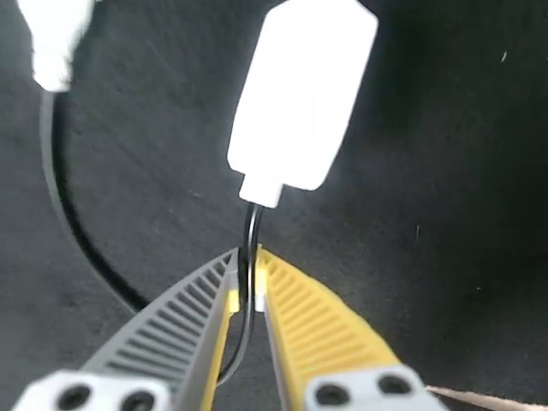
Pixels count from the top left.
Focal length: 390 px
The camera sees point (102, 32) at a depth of 13.9 cm.
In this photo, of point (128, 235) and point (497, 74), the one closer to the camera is point (497, 74).
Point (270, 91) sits 10.7 cm from the camera.
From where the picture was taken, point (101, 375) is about 7.6 cm away.
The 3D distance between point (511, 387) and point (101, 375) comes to 18.8 cm.
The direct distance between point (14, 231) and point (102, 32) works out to 9.3 cm.
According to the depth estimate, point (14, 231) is 16.9 cm from the camera.
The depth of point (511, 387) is 18.1 cm.
